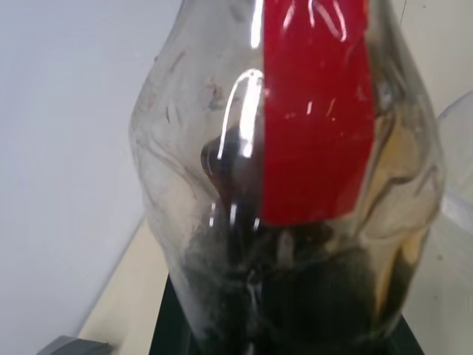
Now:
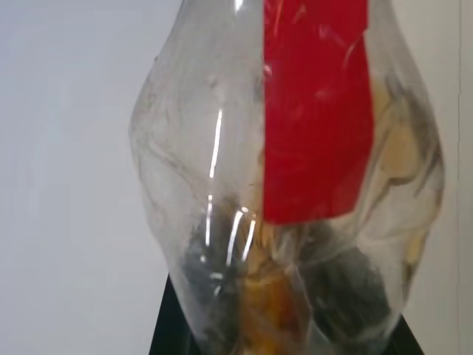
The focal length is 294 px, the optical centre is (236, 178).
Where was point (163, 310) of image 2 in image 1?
on the gripper
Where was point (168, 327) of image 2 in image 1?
on the gripper
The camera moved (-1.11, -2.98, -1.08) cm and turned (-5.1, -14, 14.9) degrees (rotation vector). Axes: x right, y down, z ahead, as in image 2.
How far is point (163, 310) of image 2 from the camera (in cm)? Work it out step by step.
Match in image 1: it moves with the camera, so can't triangulate
Depth: about 6.5 cm
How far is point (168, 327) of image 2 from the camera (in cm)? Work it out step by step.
Match in image 1: it moves with the camera, so can't triangulate
Depth: about 6.1 cm
